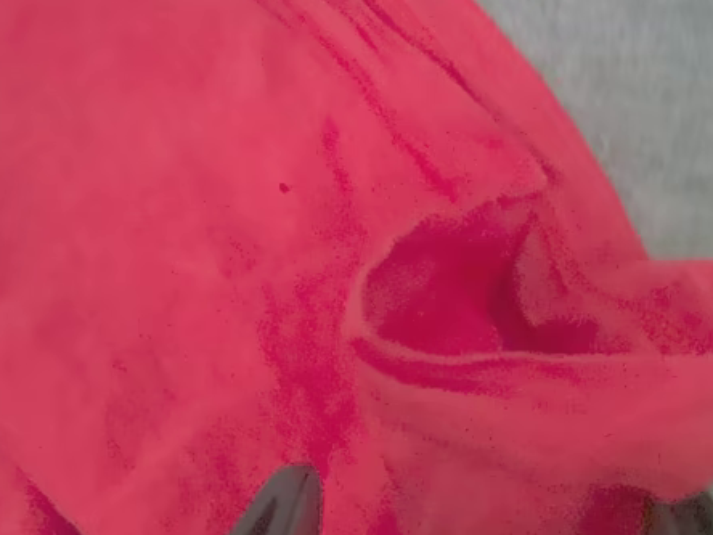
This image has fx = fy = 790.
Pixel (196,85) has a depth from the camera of 18.1 cm.
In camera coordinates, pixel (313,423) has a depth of 15.5 cm.
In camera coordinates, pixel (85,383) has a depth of 17.4 cm.
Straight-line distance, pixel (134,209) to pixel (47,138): 3.0 cm.
